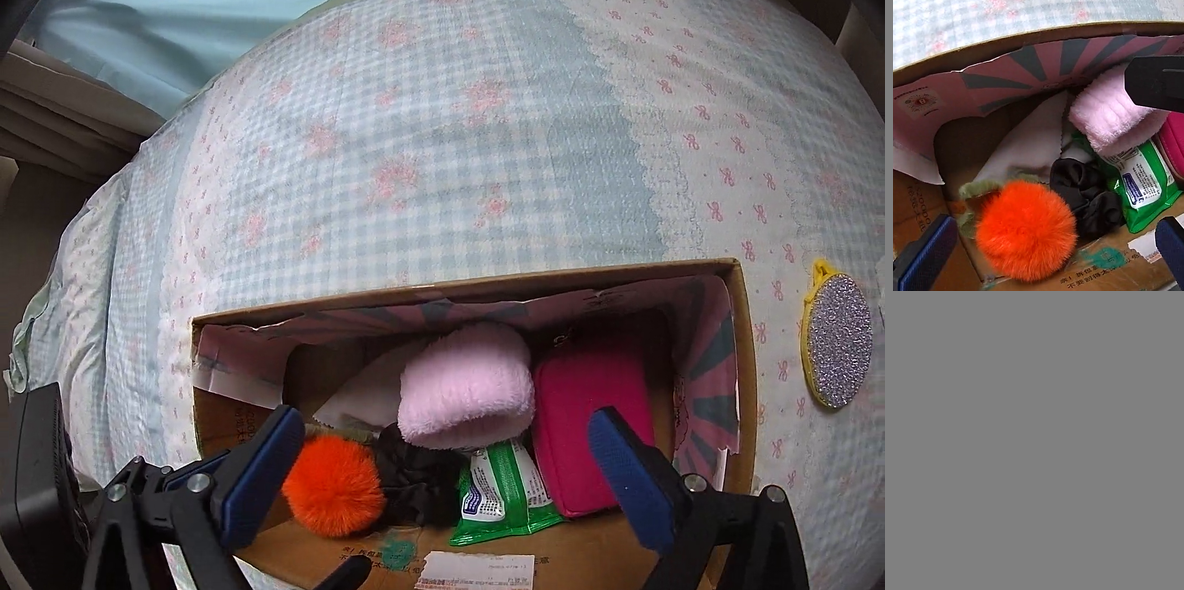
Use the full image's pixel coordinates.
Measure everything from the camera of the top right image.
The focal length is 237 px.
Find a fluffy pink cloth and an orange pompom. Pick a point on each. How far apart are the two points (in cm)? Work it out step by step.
Fluffy pink cloth: pixel (1107, 115), depth ≈ 15.9 cm
Orange pompom: pixel (1025, 232), depth ≈ 14.2 cm
Offset in the image plane ≈ 9.4 cm
Depth offset = 15.9 − 14.2 = 1.7 cm
Distance = √(offset in the image plane² + depth offset²) = √(9.4² + 1.7²) = 9.6 cm
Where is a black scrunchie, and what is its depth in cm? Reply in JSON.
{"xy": [1084, 199], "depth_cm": 18.4}
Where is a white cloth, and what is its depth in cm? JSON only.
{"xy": [1031, 142], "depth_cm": 19.4}
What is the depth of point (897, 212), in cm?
11.3
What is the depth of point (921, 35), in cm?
20.5
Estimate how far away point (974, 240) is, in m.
0.193
